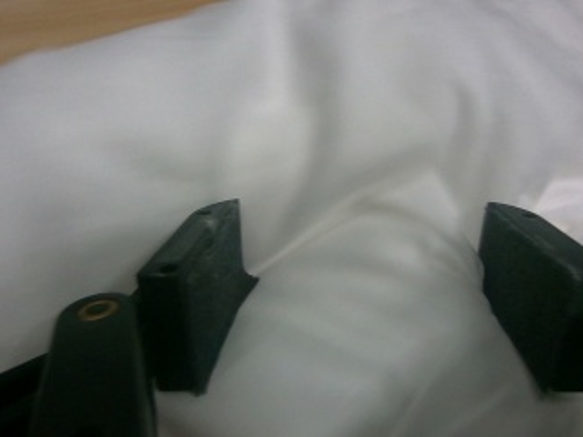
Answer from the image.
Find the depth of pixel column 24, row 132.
roughly 14.3 centimeters

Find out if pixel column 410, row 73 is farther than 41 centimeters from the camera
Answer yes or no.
no

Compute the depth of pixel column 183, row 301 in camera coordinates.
roughly 7.1 centimeters

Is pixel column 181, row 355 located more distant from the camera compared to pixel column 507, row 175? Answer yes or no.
no

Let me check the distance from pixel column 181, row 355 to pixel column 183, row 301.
roughly 1.1 centimeters

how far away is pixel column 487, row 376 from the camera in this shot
roughly 8.5 centimeters

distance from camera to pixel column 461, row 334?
roughly 9.2 centimeters

